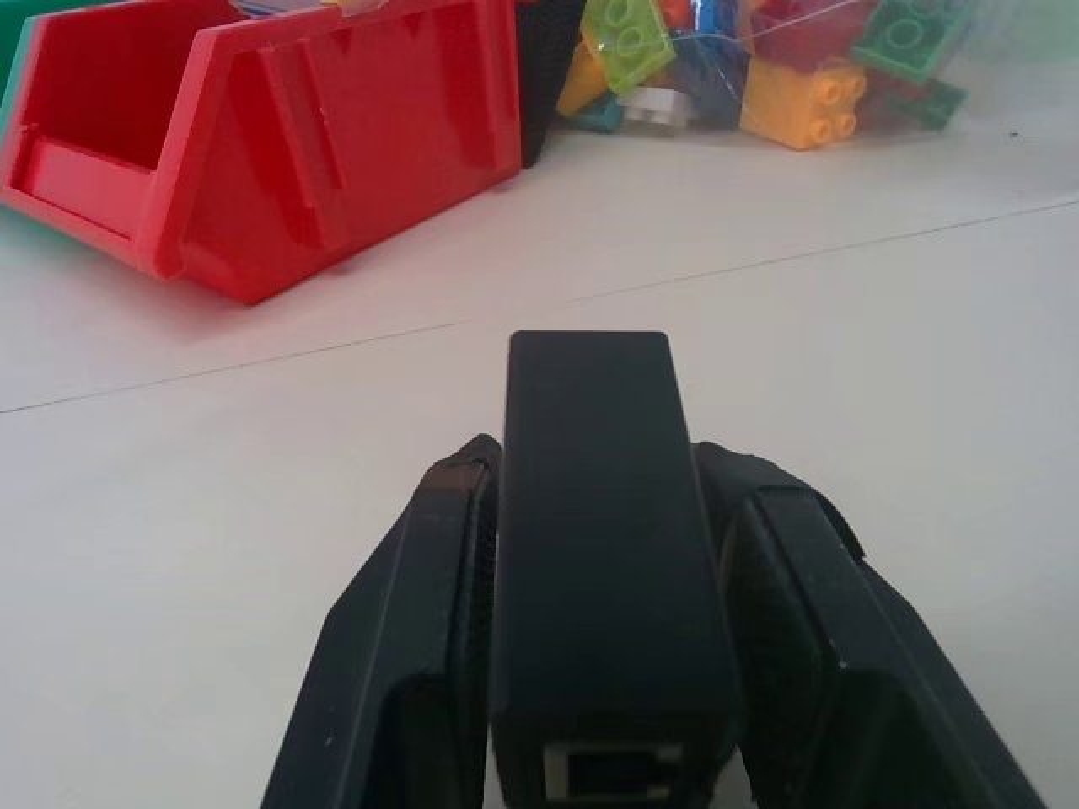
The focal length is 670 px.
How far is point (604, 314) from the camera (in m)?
0.206
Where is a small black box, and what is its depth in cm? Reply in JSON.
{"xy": [601, 558], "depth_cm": 6.5}
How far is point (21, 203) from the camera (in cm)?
23.8
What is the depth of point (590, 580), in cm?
6.4
